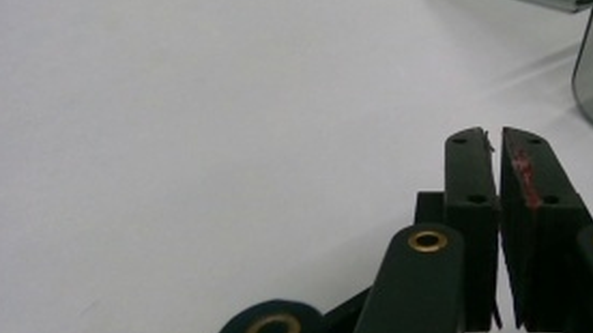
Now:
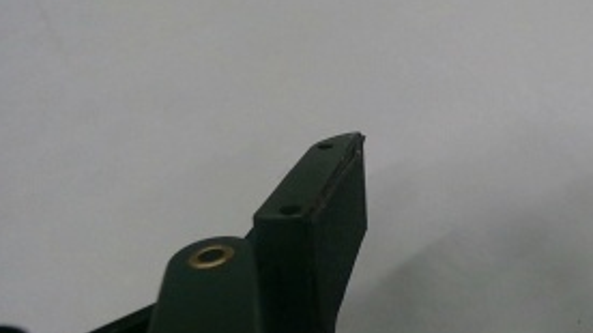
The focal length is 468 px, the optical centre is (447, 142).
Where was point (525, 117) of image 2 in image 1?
[363, 240]
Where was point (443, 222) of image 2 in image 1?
out of view
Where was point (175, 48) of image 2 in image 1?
[9, 146]
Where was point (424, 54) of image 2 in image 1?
[276, 164]
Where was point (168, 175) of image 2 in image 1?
out of view
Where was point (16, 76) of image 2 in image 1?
out of view
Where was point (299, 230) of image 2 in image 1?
on the gripper
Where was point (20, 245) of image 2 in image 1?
out of view
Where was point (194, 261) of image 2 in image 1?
on the gripper
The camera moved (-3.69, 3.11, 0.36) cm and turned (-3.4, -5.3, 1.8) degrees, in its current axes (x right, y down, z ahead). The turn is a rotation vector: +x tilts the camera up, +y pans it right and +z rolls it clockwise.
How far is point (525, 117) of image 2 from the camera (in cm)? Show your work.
In image 1: (363, 240)
Lens distortion: small
Corrected for the turn = (363, 240) rotated by (3.4, 5.3, -1.8) degrees = (410, 212)
Shift in x = 410 - 525 = -115 px
Pixels from centre = 410 - 447 = -37 px
Depth = (focal length × move right - pixels from centre × move ahead) / shift = (468 × (-3.69) - (-37) × 0.36) / (-115) = (-1726.92 - (-13.32)) / (-115) = -1713.6 / (-115) = 14.9 cm
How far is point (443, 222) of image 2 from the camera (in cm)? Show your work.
In image 1: out of view, so can't triangulate
Depth by eye ≈ 12.7 cm
